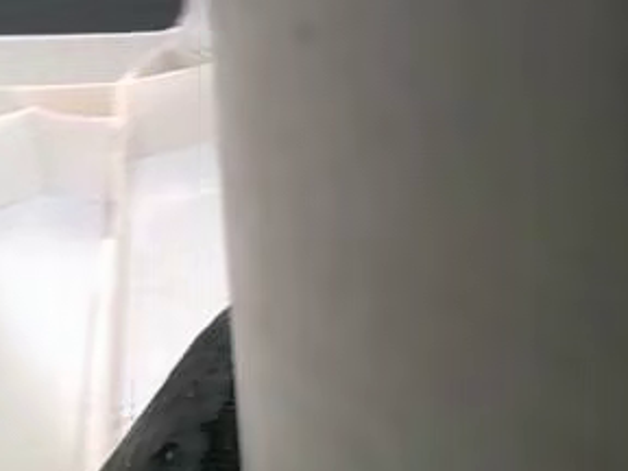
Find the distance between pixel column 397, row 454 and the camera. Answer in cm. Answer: 6.1
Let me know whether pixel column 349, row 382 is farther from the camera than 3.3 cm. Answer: yes
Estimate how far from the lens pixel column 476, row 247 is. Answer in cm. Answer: 5.4
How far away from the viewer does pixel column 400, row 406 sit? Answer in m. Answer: 0.060
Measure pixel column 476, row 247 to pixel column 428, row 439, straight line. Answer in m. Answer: 0.014
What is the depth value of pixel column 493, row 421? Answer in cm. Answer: 5.7
